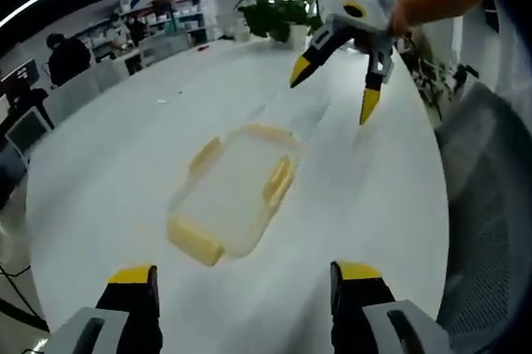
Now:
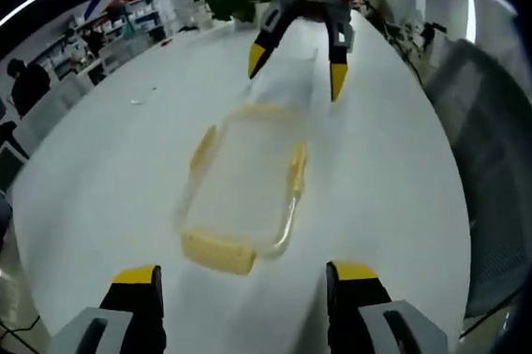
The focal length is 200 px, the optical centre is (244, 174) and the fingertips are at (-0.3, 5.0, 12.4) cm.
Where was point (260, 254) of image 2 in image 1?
[228, 251]
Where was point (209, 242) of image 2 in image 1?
[189, 231]
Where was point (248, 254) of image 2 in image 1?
[215, 248]
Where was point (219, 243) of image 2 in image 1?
[197, 234]
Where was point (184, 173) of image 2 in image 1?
[184, 173]
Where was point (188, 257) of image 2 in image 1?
[170, 241]
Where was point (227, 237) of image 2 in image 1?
[203, 230]
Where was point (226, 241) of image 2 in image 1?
[202, 233]
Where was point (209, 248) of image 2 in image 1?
[187, 237]
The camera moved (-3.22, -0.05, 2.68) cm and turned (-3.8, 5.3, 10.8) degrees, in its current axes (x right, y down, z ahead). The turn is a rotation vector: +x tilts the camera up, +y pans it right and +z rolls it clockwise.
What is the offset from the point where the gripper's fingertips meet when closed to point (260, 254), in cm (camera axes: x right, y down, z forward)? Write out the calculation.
Match in image 1: (228, 251)
Lens distortion: small
With the camera's turn undone = (228, 251) rotated by (3.8, -5.3, -10.8) degrees = (223, 240)
Disparity in x = 223 - 260 = -37 px
Pixels from centre = 223 - 244 = -21 px
Depth = (focal length * move right - pixels from centre * move ahead) / disparity = (200 * (-3.22) - (-21) * 2.68) / (-37) = (-644 - (-56.28)) / (-37) = -587.72 / (-37) = 15.9 cm
Right of the camera: about 1.4 cm
Down from the camera: about 6.8 cm
From the fingertips = (right, down, depth) - fingertips = (1.4, 6.8, 15.9) - (-0.3, 5.0, 12.4) = (1.7, 1.8, 3.5) cm
If I closed now, would that point be between the fingertips? no
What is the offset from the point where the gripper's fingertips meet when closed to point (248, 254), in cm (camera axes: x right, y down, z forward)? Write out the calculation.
Match in image 1: (215, 248)
Lens distortion: small
With the camera's turn undone = (215, 248) rotated by (3.8, -5.3, -10.8) degrees = (210, 240)
Disparity in x = 210 - 248 = -38 px
Pixels from centre = 210 - 244 = -34 px
Depth = (focal length * move right - pixels from centre * move ahead) / disparity = (200 * (-3.22) - (-34) * 2.68) / (-38) = (-644 - (-91.12)) / (-38) = -552.88 / (-38) = 14.5 cm
Right of the camera: about 0.3 cm
Down from the camera: about 6.2 cm
From the fingertips = (right, down, depth) - fingertips = (0.3, 6.2, 14.5) - (-0.3, 5.0, 12.4) = (0.6, 1.2, 2.1) cm
If I closed now, would that point be between the fingertips? no
